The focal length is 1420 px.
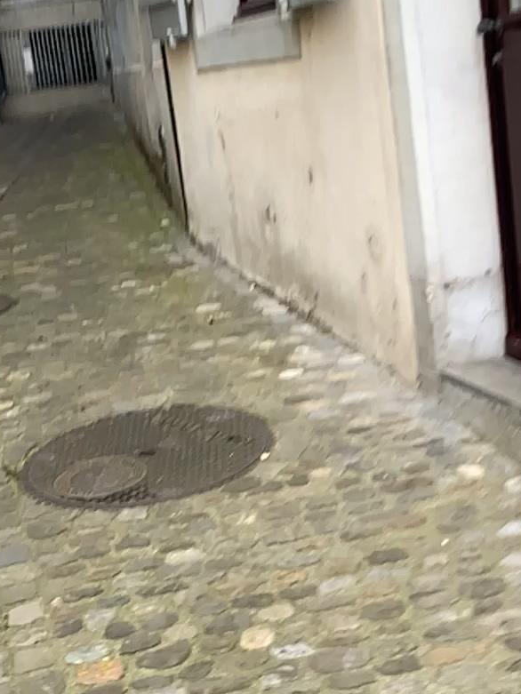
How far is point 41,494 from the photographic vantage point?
367cm

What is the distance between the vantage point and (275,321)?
497cm

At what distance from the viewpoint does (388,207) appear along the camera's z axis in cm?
408

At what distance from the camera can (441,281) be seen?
13.0ft

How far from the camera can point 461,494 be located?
10.9 feet

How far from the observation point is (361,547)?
313 centimetres

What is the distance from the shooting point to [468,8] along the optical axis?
381cm
